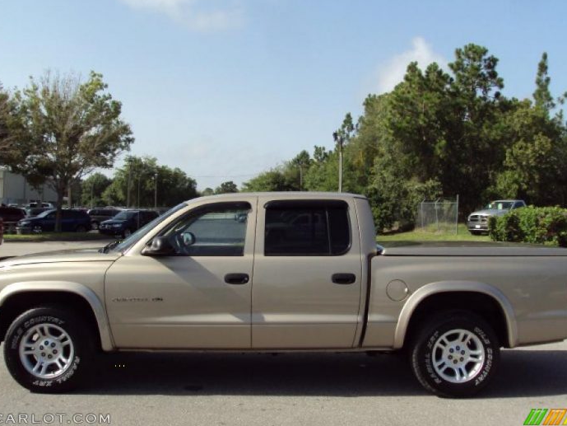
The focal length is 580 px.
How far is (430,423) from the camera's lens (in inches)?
186

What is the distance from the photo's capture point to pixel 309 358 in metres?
6.76

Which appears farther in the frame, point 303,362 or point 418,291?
point 303,362

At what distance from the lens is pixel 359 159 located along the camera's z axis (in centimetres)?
5470

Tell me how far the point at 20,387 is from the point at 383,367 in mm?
3712

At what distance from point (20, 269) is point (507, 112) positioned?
41179 millimetres

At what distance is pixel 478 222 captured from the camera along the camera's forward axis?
2803cm

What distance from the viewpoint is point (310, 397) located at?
533 cm

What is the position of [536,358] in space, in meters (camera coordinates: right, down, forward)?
(2.98, 1.72, 6.89)

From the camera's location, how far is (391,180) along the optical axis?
39164mm

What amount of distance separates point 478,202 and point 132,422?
39.5m

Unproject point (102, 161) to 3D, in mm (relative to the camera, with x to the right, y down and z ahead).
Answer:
(-10461, -2996, 33313)

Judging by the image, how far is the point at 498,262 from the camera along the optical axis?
17.4ft

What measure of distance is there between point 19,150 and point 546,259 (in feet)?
97.2

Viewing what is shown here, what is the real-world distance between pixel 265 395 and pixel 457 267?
2.11 m

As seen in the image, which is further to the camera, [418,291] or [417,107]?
[417,107]

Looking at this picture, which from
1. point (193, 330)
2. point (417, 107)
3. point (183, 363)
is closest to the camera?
point (193, 330)

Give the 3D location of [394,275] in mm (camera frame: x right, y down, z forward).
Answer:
(1000, 563, 5231)

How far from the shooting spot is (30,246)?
25.0m

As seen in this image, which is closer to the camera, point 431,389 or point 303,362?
point 431,389

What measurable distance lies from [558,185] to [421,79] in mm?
13914

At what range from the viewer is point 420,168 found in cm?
4078

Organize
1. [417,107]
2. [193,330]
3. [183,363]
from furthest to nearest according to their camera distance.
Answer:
[417,107] > [183,363] > [193,330]
